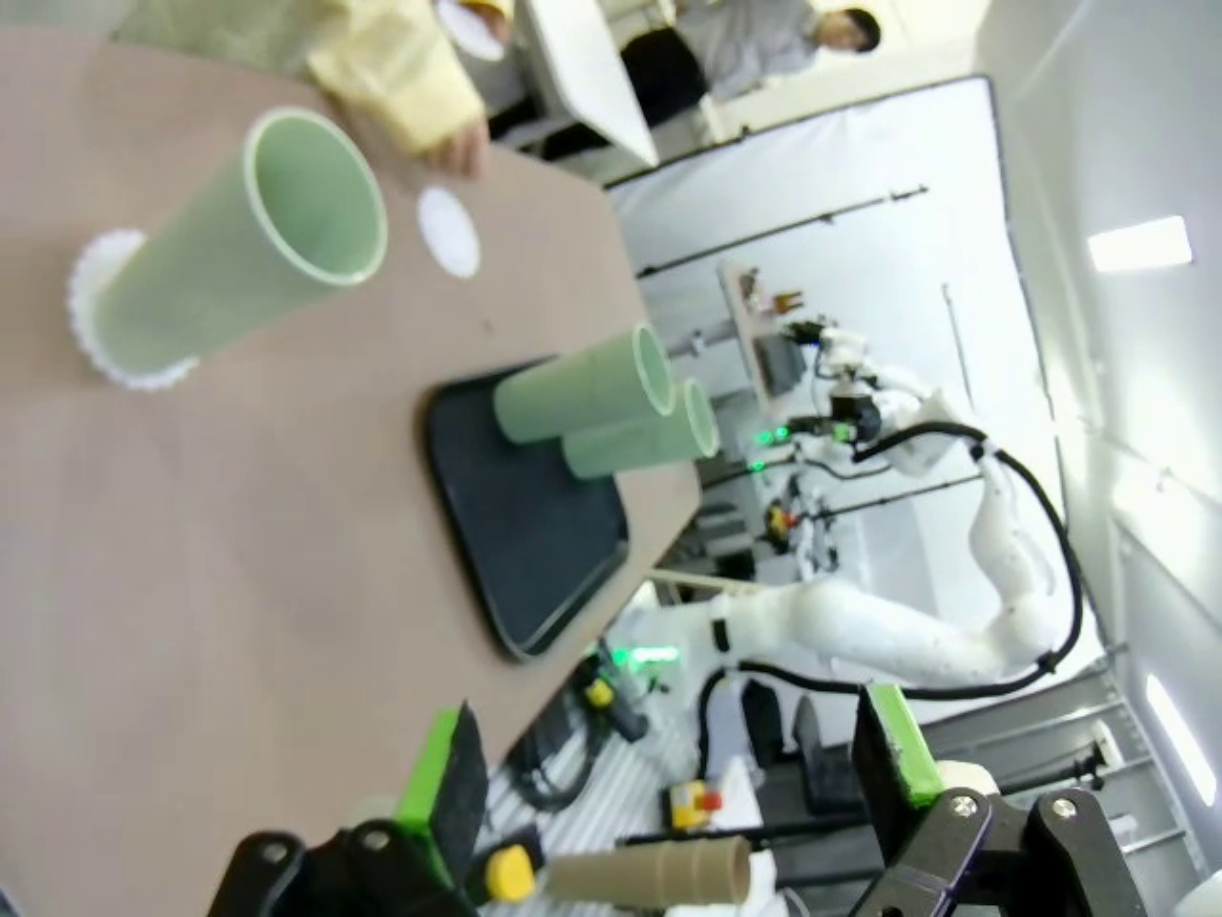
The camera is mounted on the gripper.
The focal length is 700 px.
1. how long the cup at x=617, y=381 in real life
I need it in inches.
Around 6.9 inches.
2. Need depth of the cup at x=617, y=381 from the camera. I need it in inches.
Around 24.0 inches.
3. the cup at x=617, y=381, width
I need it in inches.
Around 2.7 inches.
